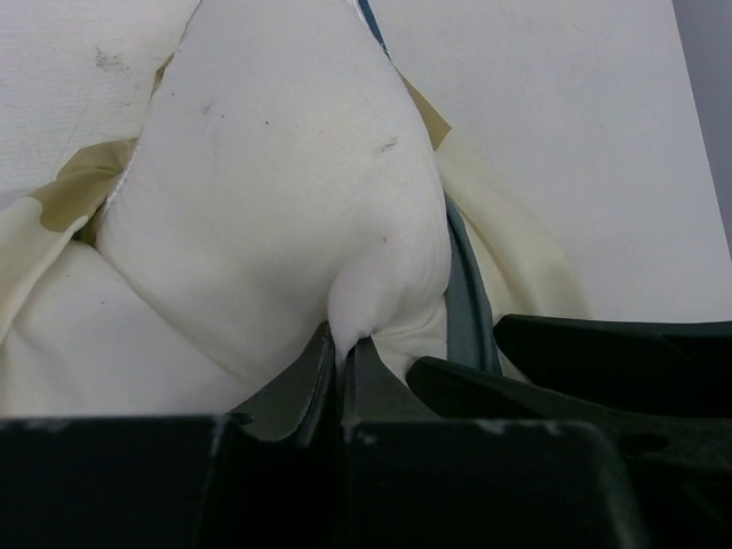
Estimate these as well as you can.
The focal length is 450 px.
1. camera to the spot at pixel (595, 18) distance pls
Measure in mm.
464
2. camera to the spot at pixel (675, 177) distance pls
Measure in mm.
502
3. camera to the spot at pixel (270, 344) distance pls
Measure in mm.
166
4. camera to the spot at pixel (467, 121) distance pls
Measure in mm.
387
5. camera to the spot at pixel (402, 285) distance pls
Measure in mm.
144
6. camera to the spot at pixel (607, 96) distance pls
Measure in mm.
464
